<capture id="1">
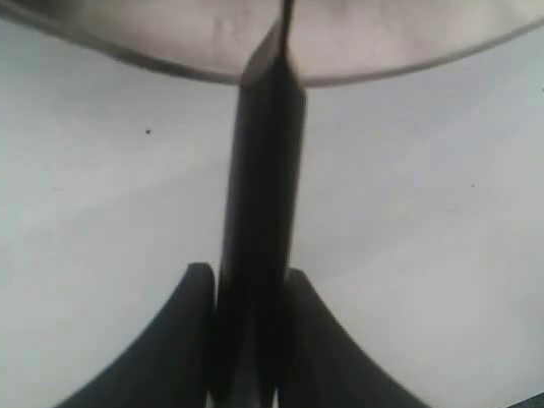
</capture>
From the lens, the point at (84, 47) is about 0.117 m away.
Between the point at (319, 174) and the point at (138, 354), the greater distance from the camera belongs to the point at (319, 174).
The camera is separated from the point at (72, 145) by 0.132 m.
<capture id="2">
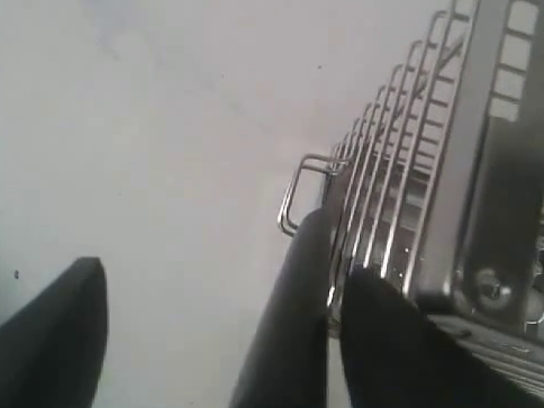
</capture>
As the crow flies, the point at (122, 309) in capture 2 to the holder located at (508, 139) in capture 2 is 0.231 m.
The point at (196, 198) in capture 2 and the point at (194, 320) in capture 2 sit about 0.066 m from each other.
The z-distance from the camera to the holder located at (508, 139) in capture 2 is 0.096 m.
